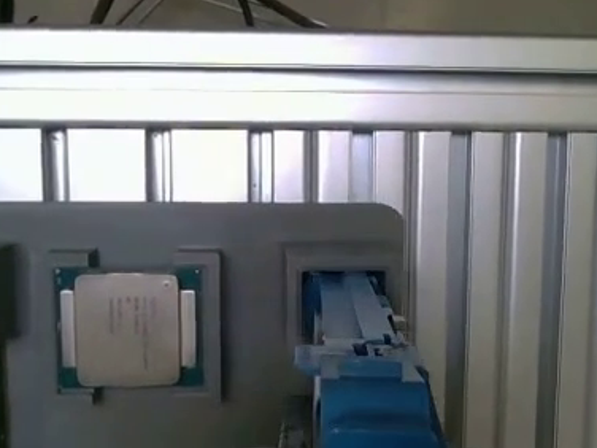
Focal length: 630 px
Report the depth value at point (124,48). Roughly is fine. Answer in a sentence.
Point (124,48) sits 243 mm from the camera.
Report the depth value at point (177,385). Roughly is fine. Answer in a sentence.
Point (177,385) sits 235 mm from the camera.
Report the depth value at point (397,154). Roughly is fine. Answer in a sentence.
Point (397,154) sits 258 mm from the camera.
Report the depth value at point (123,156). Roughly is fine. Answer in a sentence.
Point (123,156) sits 248 mm from the camera.
